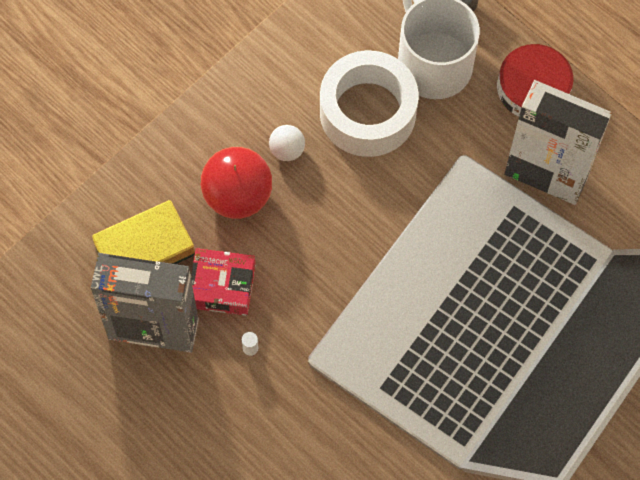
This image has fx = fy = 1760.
[request] Would the ball go between two walls 5.7 centimetres apart?
[reply] Yep
[request] The ball is how far from the camera? A rough figure will do. Don't use digits.
[reply] One hundred ninety-eight centimetres
[request] The box at [556, 142] is how far from the camera? A rough figure will do. Don't use digits.
[reply] One hundred eighty-eight centimetres
